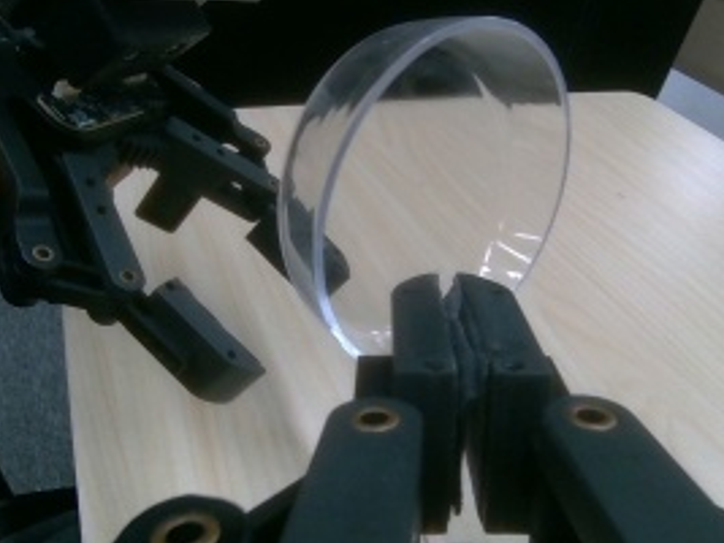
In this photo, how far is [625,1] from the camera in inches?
42.28

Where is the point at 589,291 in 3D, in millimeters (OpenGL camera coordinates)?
(141, -13, -358)

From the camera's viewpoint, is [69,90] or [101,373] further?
[101,373]

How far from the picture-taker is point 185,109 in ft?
0.762

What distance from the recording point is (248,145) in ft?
0.794

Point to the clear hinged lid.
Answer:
(427, 172)

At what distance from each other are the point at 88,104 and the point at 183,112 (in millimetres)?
45

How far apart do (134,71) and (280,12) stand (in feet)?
2.336

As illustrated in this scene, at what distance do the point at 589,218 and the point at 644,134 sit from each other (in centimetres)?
20.0

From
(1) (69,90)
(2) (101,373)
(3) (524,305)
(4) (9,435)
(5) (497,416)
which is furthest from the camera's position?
(4) (9,435)

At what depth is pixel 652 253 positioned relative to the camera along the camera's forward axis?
0.398 metres

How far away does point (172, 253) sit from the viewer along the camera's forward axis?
0.338 metres

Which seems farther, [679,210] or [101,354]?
[679,210]

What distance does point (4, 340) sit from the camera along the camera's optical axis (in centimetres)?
107.1

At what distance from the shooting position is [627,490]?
0.179ft

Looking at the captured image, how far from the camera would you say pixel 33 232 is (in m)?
0.166

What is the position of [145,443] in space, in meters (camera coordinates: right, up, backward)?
(-0.087, -0.070, -0.241)

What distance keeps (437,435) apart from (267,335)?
0.229 m
